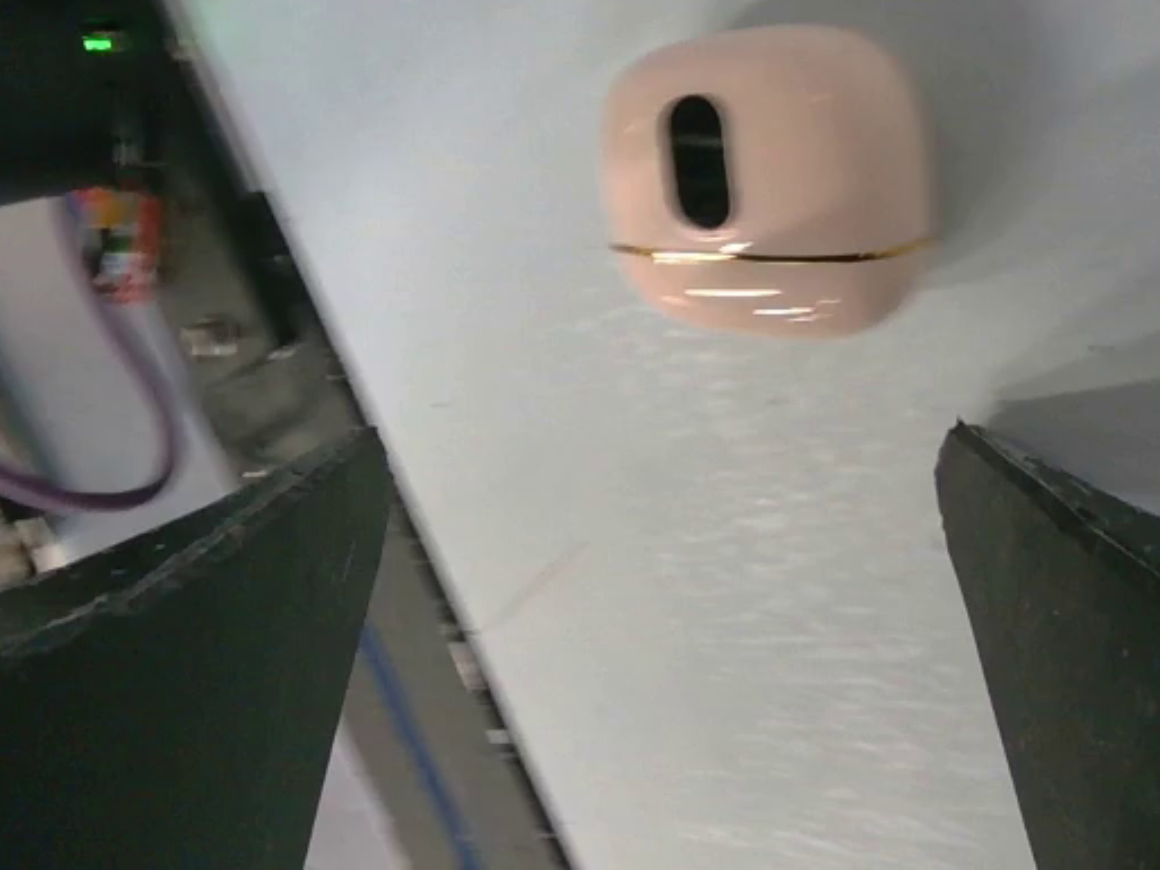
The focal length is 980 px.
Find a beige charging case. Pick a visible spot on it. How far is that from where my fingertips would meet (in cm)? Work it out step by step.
Where the fingertips would meet: pixel (667, 444), depth ≈ 14.9 cm
Beige charging case: pixel (765, 136), depth ≈ 13.0 cm
Forward = object depth - fingertip depth = 13.0 - 14.9 = -1.9 cm
Right of the fingertips ≈ 1.3 cm
Down from the fingertips ≈ -4.3 cm
Total distance = √(forward² + right² + down²) = √((-1.9)² + 1.3² + (-4.3)²) = 4.9 cm
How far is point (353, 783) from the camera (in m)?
0.384
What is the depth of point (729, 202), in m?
0.138
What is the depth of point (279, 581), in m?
0.106
